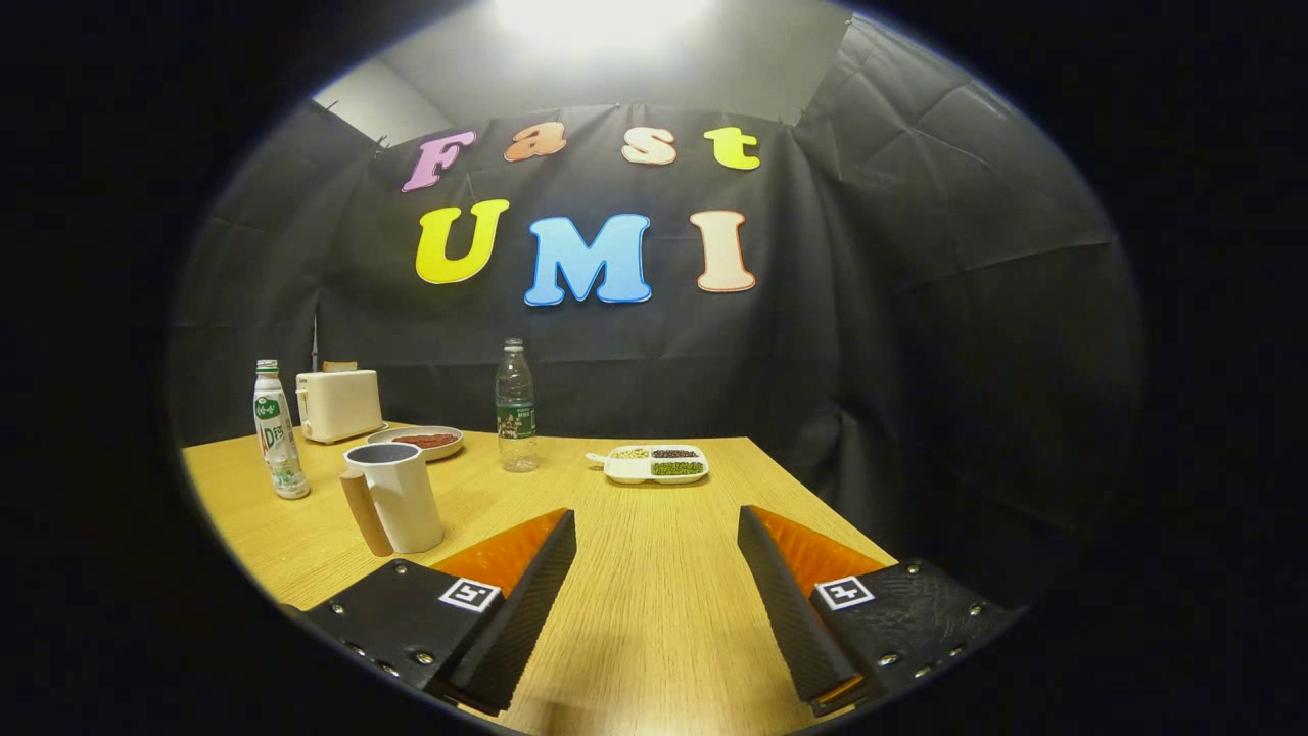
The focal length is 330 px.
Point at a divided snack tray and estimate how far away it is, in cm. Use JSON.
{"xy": [624, 468], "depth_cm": 47.4}
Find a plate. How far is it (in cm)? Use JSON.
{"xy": [433, 453], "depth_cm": 47.1}
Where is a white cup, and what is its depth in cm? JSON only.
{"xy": [406, 522], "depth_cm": 19.4}
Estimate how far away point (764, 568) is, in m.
0.102
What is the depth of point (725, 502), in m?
0.364
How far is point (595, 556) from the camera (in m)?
0.243
